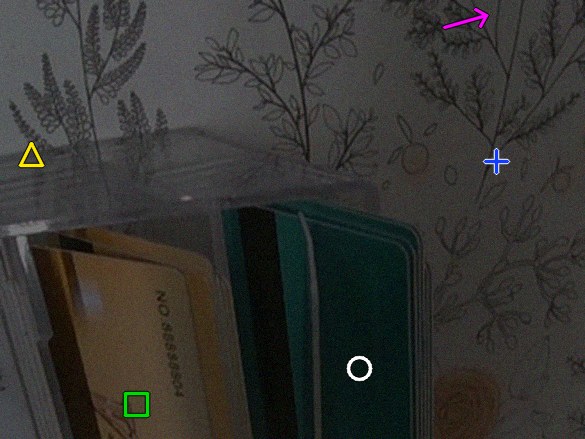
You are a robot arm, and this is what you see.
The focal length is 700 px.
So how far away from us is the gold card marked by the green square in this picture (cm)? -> around 14.9 cm
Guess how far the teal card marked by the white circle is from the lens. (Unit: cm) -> around 13.8 cm
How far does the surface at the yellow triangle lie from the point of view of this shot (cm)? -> around 17.4 cm
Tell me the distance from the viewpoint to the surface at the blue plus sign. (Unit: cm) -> around 21.6 cm
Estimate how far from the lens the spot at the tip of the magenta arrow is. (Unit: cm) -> around 20.1 cm
